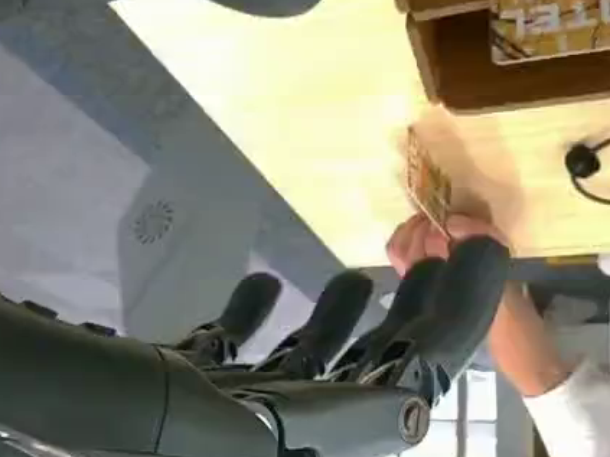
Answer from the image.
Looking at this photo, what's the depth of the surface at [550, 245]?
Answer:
58 cm.
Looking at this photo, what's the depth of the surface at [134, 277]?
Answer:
124 cm.
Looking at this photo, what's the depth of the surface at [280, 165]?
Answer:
51 cm.
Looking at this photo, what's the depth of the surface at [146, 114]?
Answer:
185 cm.
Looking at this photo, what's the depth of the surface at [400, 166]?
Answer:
49 cm.
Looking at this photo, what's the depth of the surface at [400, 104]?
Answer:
42 cm.
